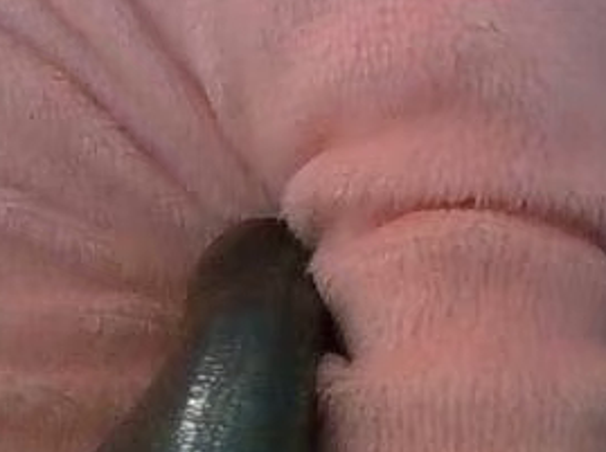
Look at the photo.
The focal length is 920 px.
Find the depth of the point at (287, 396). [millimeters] Roughly 66 mm.
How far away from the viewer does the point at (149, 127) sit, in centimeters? Roughly 9.5 cm.
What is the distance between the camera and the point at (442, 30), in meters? About 0.072 m.
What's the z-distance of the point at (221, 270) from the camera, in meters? It's about 0.082 m away.
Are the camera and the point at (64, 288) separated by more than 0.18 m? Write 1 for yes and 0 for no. 0
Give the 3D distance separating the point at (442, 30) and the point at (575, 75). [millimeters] That's roughly 12 mm.
